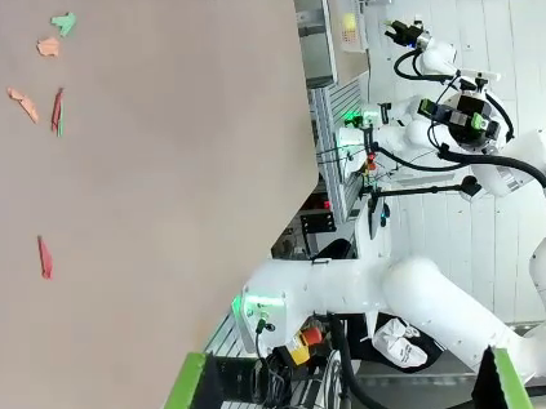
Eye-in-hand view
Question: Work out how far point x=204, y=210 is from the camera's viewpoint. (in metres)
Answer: 0.536 m

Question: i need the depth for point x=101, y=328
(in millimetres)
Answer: 353 mm

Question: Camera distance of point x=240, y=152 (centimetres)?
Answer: 64.4 cm

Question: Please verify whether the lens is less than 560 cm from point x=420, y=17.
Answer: yes

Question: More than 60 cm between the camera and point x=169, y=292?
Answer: no

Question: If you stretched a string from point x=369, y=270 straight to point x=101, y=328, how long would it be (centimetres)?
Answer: 61.5 cm

